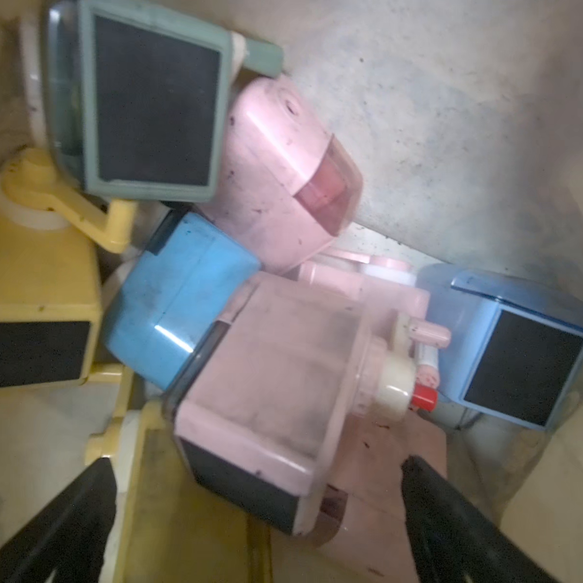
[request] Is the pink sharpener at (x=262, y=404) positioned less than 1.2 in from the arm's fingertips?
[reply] yes
